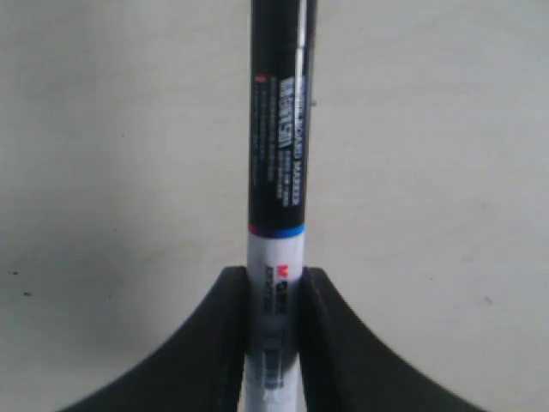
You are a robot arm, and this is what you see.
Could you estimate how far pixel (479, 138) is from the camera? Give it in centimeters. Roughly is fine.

14 cm.

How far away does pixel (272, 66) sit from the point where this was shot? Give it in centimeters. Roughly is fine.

9 cm.

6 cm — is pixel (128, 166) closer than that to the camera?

No.

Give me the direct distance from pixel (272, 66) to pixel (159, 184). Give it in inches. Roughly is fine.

3 in.

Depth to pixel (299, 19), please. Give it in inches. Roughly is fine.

3 in.

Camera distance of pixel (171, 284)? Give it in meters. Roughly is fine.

0.15 m.

